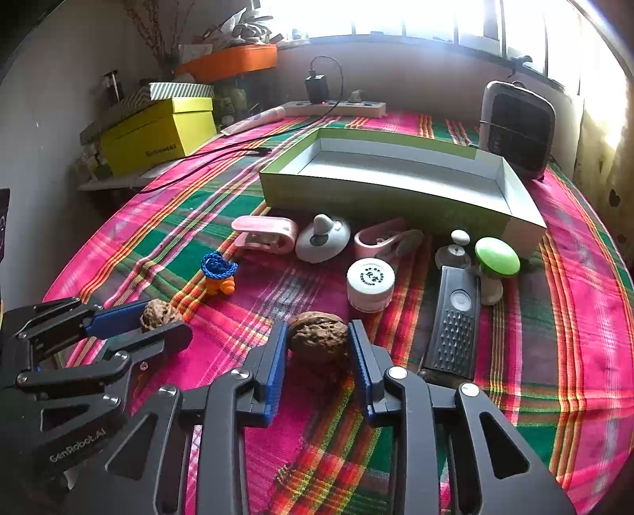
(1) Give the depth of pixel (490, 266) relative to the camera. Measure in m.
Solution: 0.113 meters
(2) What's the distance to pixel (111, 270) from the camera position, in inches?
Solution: 7.5 inches
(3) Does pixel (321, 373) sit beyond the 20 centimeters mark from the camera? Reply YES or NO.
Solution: NO
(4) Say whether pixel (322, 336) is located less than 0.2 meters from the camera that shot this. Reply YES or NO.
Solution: YES
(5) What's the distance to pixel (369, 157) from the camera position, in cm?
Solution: 27.6 centimeters
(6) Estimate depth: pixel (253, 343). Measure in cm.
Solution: 13.0 centimeters
